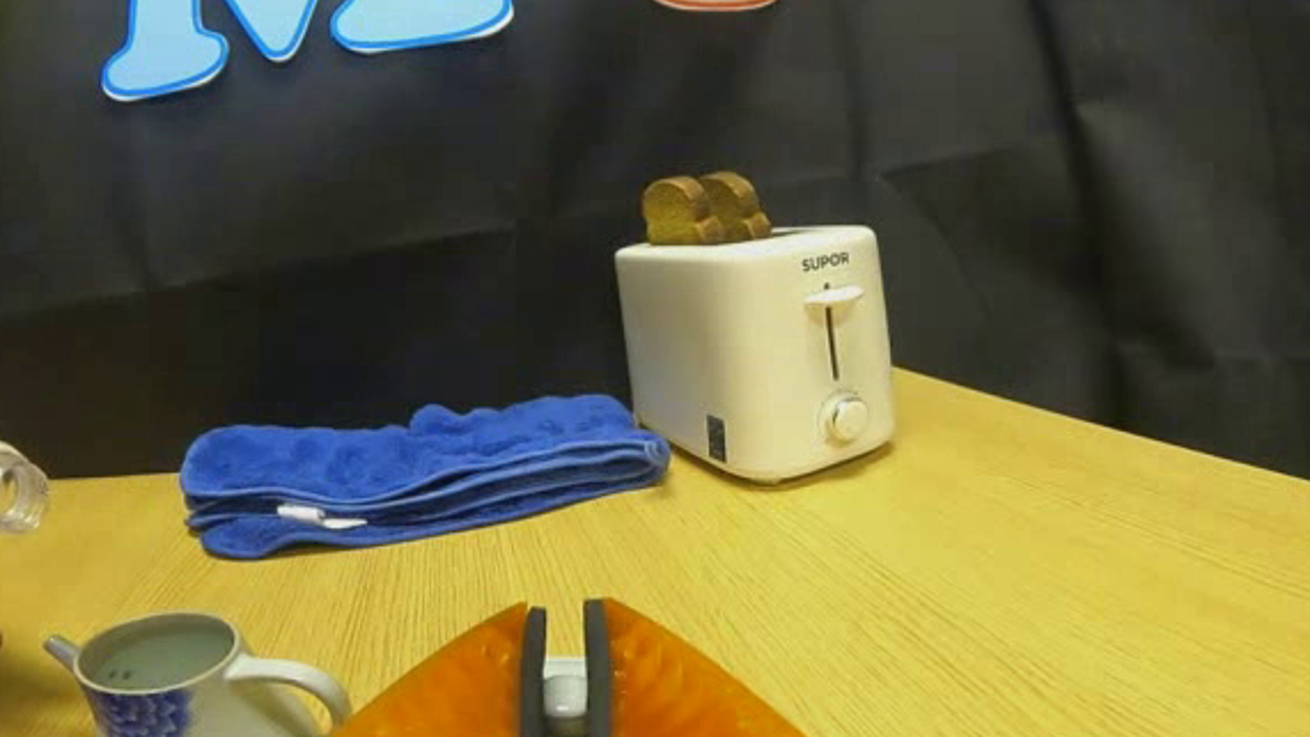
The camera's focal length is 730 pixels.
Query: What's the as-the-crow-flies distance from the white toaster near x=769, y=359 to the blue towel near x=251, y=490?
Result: 13.2 in
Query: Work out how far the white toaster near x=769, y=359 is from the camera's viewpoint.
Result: 16.0 in
